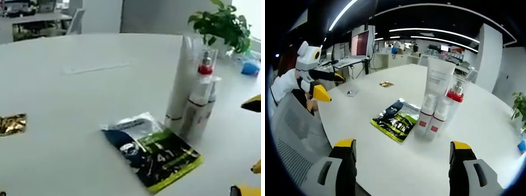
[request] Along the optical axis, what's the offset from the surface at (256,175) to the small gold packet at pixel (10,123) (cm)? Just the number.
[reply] 4.1
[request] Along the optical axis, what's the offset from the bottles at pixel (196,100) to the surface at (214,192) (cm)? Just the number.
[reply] -5.8
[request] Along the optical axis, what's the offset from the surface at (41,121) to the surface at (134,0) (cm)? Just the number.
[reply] 310.7
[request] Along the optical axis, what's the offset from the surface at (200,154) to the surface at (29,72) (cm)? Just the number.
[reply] 21.4
